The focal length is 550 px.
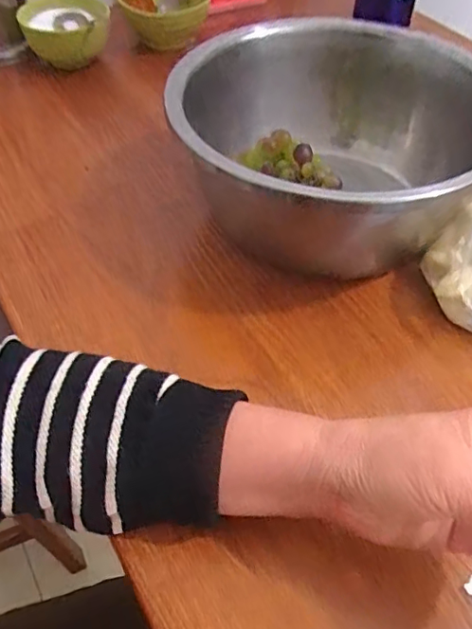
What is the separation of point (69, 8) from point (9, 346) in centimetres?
56.3

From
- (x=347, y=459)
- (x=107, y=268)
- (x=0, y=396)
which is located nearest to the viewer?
(x=347, y=459)

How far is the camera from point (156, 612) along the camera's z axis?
0.291m

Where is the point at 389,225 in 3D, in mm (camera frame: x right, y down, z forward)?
(116, -65, 432)

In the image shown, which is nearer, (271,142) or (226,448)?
(226,448)

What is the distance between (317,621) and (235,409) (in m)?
0.129

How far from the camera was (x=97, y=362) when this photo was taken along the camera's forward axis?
319 millimetres

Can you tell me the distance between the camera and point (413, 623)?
0.292 m

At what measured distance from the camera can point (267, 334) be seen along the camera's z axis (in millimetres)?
430

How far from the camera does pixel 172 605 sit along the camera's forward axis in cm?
29.3

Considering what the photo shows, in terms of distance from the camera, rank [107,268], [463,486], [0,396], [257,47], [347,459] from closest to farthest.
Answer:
[463,486] < [347,459] < [0,396] < [107,268] < [257,47]

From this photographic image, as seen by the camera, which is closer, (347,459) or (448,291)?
(347,459)

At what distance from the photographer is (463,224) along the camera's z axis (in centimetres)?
45.6

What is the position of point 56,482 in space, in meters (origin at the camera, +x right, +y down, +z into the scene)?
(-0.103, 0.097, 0.307)

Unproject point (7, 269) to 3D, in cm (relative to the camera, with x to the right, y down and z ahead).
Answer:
(-19.4, -3.7, 47.4)

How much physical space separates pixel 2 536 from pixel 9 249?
58.9 centimetres

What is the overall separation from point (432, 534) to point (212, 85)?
1.319ft

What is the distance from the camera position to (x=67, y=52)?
70.2cm

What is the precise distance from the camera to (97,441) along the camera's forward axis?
287mm

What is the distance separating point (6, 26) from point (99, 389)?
23.88 inches

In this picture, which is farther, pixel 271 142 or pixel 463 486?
pixel 271 142

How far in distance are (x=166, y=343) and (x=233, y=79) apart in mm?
251

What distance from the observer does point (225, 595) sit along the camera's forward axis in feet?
0.985
